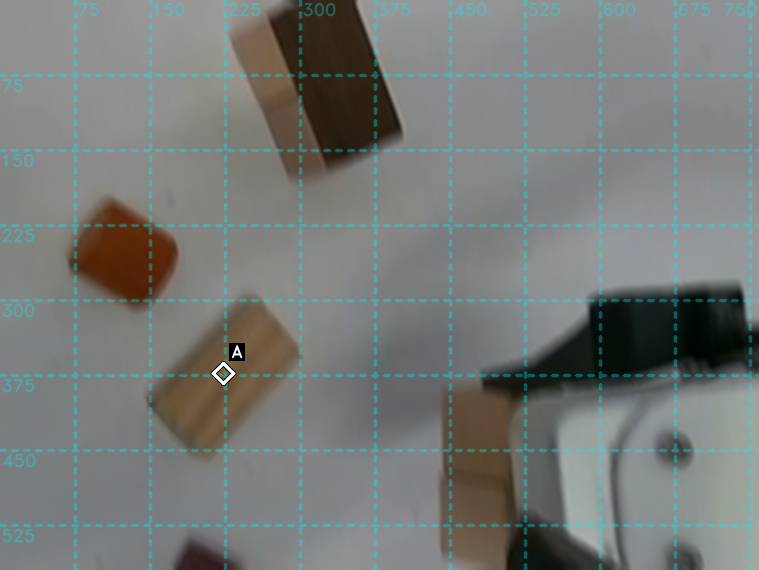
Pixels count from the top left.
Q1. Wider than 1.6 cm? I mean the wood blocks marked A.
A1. Yes

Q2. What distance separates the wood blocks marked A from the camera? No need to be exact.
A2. 39 cm

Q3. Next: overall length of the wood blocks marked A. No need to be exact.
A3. 6 cm

